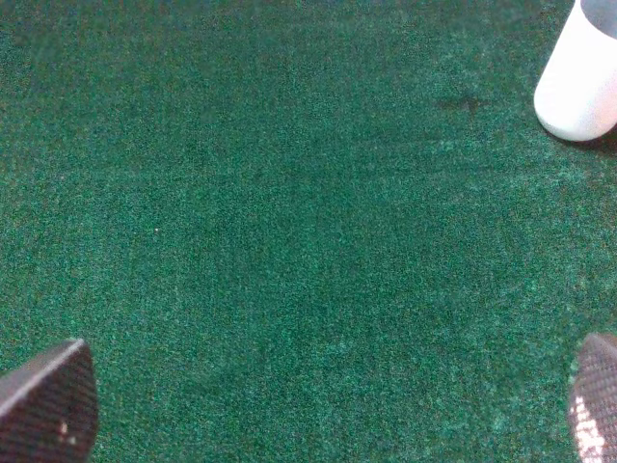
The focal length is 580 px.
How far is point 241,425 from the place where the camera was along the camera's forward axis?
32.5 centimetres

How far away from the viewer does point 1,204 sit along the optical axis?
421 mm
